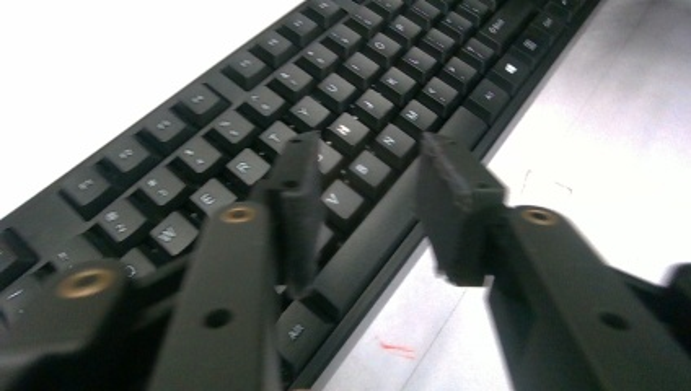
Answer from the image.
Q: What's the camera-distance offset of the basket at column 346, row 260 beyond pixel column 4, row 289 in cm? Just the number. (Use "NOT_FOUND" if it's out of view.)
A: NOT_FOUND
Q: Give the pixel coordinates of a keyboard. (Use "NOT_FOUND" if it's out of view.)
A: column 326, row 80
